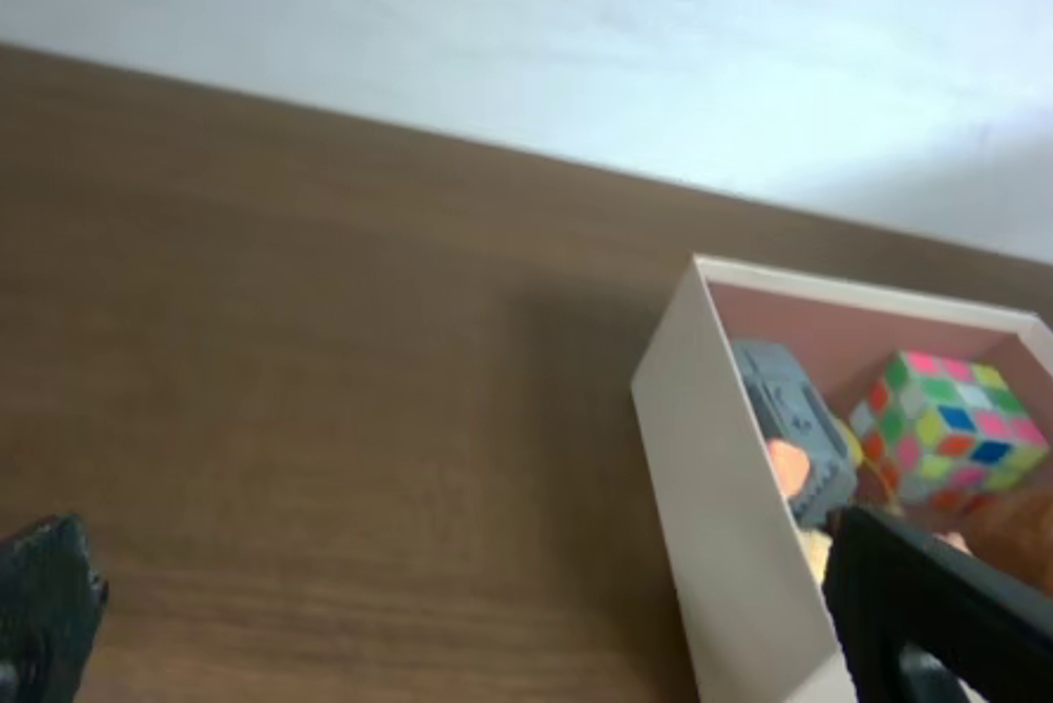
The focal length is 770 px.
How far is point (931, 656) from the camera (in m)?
0.078
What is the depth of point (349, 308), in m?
0.428
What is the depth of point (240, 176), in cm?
50.5
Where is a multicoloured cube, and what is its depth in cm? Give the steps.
Location: (954, 443)
Edges: (884, 475), (1004, 382)
Size in pixels = √((1004 − 884)² + (475 − 382)²) = 152 px
Real size ≈ 7.9 cm
Depth = focal length × real size ÷ size in pixels = 770 × 7.9 ÷ 152 = 40.0 cm
